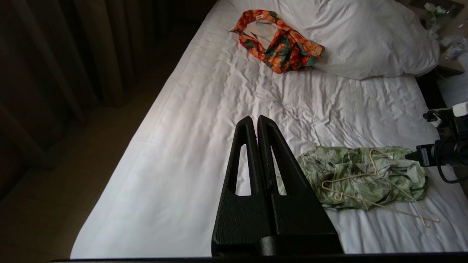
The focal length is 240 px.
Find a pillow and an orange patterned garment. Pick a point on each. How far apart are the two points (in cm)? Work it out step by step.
Pillow: at (374, 37), depth: about 103.7 cm
Orange patterned garment: at (273, 42), depth: about 103.8 cm
Offset across the image: about 45.3 cm
Depth offset = 103.8 - 103.7 = 0.1 cm
Distance = sqrt(offset across the image^2 + depth offset^2) = sqrt(45.3^2 + 0.1^2) = 45.3 cm
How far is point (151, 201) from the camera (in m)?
0.618
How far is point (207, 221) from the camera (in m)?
0.614
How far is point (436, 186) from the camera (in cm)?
81.2
